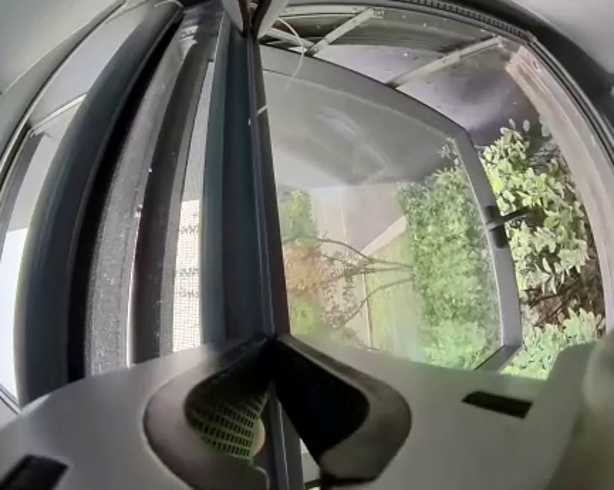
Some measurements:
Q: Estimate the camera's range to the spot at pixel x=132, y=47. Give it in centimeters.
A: 14 centimeters
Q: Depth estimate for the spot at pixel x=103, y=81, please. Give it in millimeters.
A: 124 millimeters
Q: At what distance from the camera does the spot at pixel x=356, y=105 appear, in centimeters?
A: 48 centimeters
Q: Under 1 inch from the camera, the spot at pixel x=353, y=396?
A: nope
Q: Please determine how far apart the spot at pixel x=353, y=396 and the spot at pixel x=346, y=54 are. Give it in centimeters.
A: 56 centimeters
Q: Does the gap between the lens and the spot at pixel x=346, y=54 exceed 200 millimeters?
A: yep
